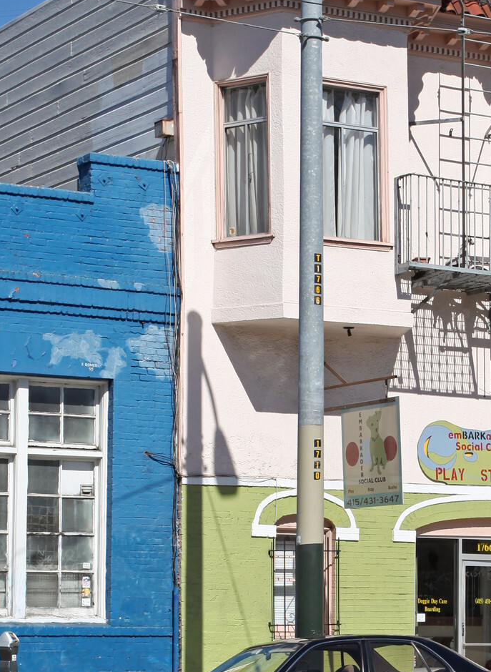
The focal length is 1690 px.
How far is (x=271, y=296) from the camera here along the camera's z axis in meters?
20.0

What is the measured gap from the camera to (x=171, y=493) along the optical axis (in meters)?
19.8

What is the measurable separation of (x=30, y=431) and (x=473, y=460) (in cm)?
584

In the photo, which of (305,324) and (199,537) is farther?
(199,537)

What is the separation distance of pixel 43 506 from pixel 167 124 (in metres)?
4.88

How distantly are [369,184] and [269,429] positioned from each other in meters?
3.32

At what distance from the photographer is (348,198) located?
20940 millimetres

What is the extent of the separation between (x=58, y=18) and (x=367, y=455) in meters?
8.90

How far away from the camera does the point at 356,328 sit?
67.9 feet

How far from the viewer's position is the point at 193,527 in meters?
19.8

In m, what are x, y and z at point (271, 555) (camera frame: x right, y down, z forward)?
(0.31, 2.62, 20.13)

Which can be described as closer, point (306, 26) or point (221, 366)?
point (306, 26)

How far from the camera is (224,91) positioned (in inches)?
822

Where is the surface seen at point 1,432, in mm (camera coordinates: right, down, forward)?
(-2752, 1085, 19149)

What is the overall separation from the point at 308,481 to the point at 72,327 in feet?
13.8

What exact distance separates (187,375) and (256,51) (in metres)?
4.01

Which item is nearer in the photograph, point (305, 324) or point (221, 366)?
point (305, 324)

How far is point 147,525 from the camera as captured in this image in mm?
19628

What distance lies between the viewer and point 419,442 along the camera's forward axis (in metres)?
21.3

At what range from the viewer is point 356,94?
21.1 m

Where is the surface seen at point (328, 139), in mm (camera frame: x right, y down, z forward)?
(1019, -2416, 20810)
